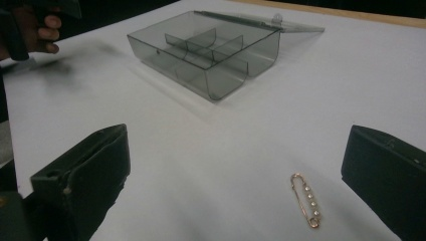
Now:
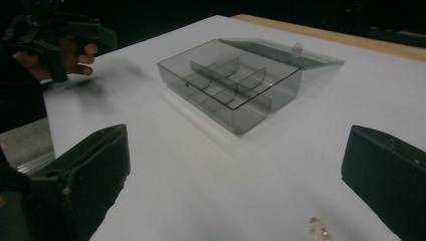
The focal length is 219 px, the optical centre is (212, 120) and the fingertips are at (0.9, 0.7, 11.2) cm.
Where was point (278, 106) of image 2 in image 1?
[257, 72]
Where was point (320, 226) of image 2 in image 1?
[301, 182]
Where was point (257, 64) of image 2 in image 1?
[234, 34]
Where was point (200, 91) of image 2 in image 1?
[172, 58]
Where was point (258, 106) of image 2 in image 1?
[236, 72]
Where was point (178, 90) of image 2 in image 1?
[151, 64]
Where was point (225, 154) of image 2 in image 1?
[200, 121]
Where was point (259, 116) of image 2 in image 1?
[237, 82]
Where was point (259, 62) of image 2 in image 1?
[236, 31]
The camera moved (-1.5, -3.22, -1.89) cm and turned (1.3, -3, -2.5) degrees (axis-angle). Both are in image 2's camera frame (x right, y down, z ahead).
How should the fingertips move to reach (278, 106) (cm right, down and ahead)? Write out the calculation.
Same point in image 1: (257, 72)
Lens distortion: small
Corrected for the turn = (257, 72) rotated by (-1.3, 3, 2.5) degrees = (271, 79)
Shift in y = 79 - 106 = -27 px
Pixels from centre = 79 - 120 = -41 px
Depth = (focal length * move down - pixels from centre * move ahead) / shift = (219 * (-3.22) - (-41) * (-1.89)) / (-27) = (-705.18 - 77.49) / (-27) = -782.67 / (-27) = 29.0 cm
Right of the camera = (x - centre x) * depth / focal length = (278 - 212) * 29.0 / 219 = 8.7 cm
Down from the camera = (y - centre y) * depth / focal length = (106 - 120) * 29.0 / 219 = -1.9 cm
Offset = (right, down, depth) - fingertips = (8.7, -1.9, 29.0) - (0.9, 0.7, 11.2) = (7.8, -2.6, 17.8) cm
Would the fingertips close on that exact spot? no
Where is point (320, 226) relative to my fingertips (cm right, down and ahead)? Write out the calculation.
Same point in image 1: (301, 182)
Lens distortion: small
Corrected for the turn = (301, 182) rotated by (-1.3, 3, 2.5) degrees = (312, 193)
Shift in y = 193 - 226 = -33 px
Pixels from centre = 193 - 120 = 73 px
Depth = (focal length * move down - pixels from centre * move ahead) / shift = (219 * (-3.22) - 73 * (-1.89)) / (-33) = (-705.18 - (-137.97)) / (-33) = -567.21 / (-33) = 17.2 cm
Right of the camera = (x - centre x) * depth / focal length = (320 - 212) * 17.2 / 219 = 8.5 cm
Down from the camera = (y - centre y) * depth / focal length = (226 - 120) * 17.2 / 219 = 8.3 cm
Offset = (right, down, depth) - fingertips = (8.5, 8.3, 17.2) - (0.9, 0.7, 11.2) = (7.6, 7.6, 6.0) cm
Would the fingertips close on that exact spot? no
